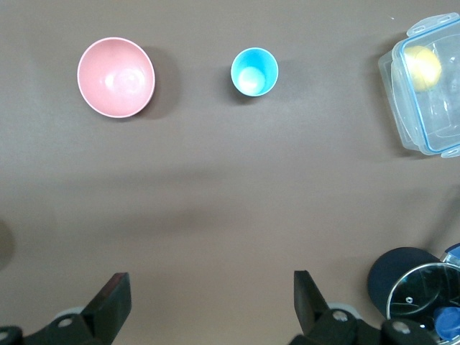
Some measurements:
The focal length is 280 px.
The in-plane displacement between the gripper axis and the blue bowl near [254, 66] amounts to 2 inches right and 9 inches up.
In the pointing direction, the distance still to close between the jaws and the blue bowl is 15 inches.
